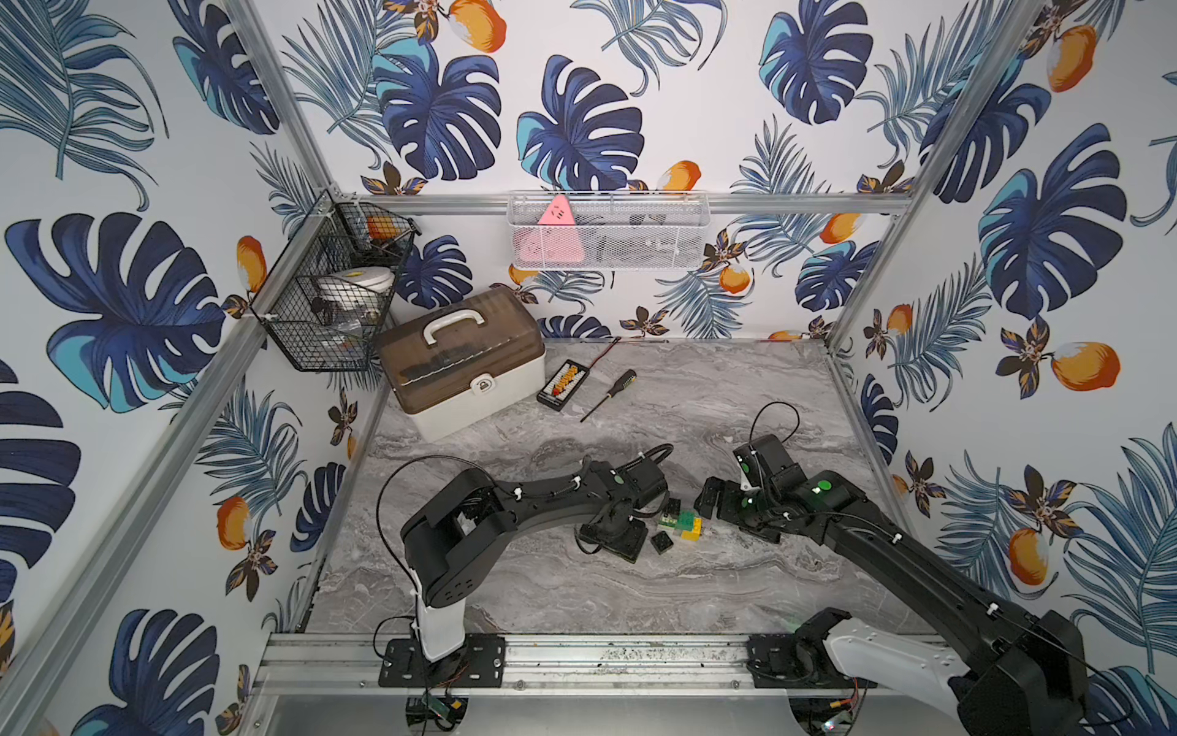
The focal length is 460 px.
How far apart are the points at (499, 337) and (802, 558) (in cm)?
73.6
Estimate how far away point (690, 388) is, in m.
1.137
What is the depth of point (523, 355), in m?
1.007
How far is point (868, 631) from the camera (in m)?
0.617
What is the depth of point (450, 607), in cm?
50.0
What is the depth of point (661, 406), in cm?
110.7
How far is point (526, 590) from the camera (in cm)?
83.8
